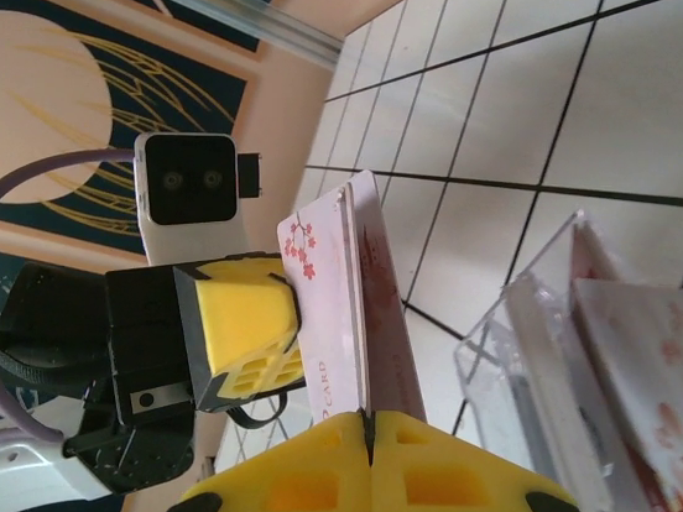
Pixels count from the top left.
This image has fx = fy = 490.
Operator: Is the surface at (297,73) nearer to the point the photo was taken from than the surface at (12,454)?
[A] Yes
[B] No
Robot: [B]
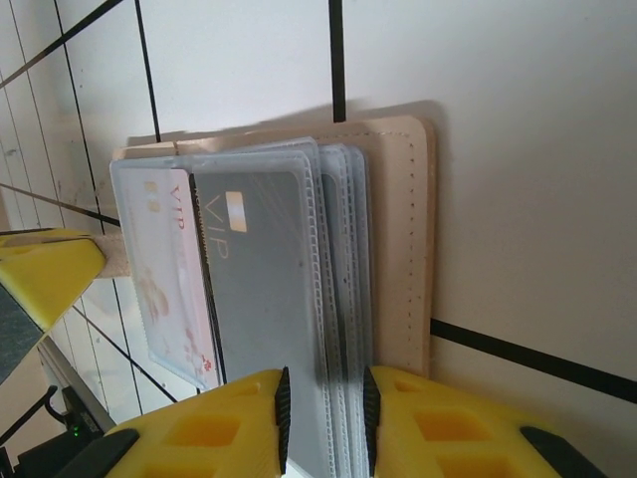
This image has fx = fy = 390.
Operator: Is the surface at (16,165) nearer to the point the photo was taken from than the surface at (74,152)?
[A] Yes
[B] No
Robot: [B]
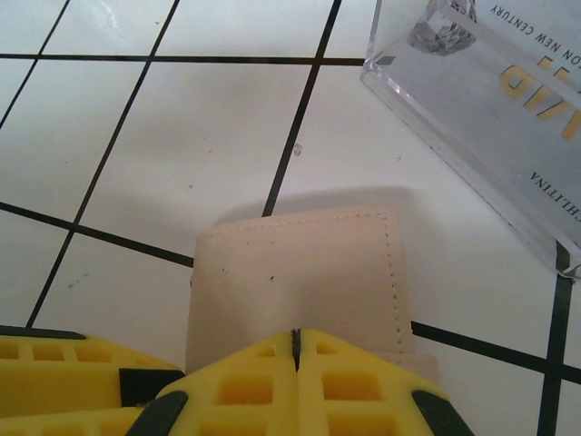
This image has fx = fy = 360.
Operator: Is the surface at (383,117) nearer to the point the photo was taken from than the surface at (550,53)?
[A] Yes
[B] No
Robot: [B]
